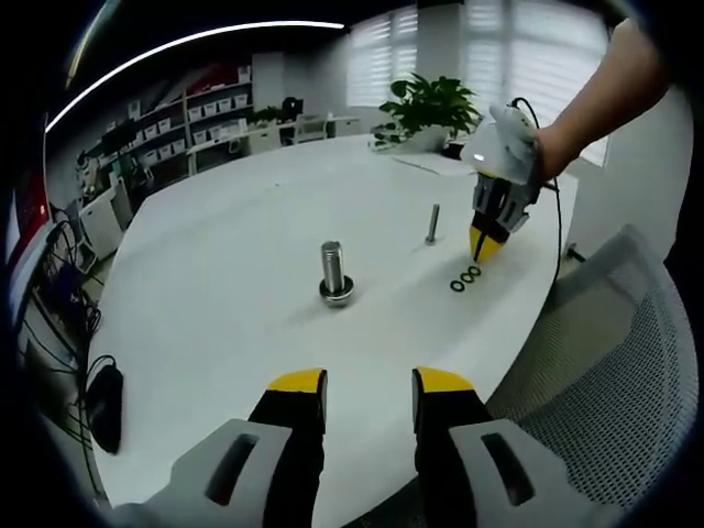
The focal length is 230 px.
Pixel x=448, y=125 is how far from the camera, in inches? The distance from the camera to pixel x=448, y=125 is 32.7 in.
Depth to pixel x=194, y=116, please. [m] From the lens, pixel x=194, y=116 is about 3.046 m away.
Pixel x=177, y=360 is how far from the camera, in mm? The z-distance from the camera to pixel x=177, y=360 is 174 mm.
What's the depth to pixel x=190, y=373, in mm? In camera coordinates, pixel x=190, y=373 has a depth of 166 mm.
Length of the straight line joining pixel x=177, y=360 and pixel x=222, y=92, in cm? In the real scene, pixel x=177, y=360 and pixel x=222, y=92 are separated by 549.7 cm, point to point.
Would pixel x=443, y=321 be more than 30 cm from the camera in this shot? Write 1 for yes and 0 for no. 0
